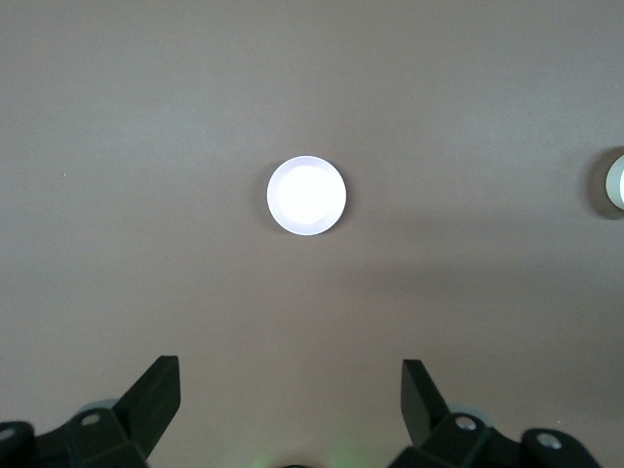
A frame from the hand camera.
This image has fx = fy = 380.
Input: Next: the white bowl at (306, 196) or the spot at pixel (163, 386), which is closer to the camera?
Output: the spot at pixel (163, 386)
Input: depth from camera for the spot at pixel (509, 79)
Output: about 58.3 cm
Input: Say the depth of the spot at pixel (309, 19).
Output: about 56.8 cm
